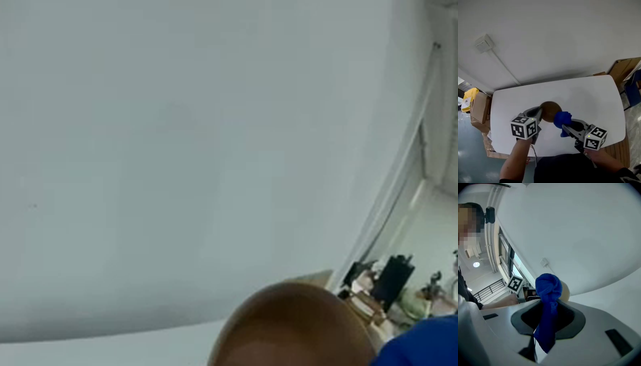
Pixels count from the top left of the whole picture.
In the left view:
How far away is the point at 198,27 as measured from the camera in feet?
1.29

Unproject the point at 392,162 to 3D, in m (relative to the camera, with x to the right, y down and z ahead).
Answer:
(1.054, -0.175, 1.490)

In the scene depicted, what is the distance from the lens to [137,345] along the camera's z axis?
353mm

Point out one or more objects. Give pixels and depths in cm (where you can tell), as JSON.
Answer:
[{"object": "bowl", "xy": [299, 333], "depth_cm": 13.1}, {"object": "blue cloth", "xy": [428, 360]}]

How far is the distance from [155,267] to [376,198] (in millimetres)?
1524

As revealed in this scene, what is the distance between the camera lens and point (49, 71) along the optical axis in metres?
0.27

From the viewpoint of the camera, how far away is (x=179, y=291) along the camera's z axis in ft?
1.85

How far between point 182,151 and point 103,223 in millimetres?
192

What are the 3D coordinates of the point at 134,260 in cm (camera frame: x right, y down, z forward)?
(-19.1, 15.1, 44.6)

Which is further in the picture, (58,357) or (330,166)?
(330,166)

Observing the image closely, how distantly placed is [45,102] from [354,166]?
107.7 cm

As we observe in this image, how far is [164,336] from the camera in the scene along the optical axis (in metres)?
0.41

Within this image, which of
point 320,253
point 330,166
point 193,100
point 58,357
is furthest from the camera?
point 320,253

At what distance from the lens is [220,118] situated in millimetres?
485

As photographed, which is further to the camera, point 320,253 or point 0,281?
point 320,253

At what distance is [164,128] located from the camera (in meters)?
0.41

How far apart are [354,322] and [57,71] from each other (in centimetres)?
41.5

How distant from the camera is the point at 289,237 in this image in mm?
855
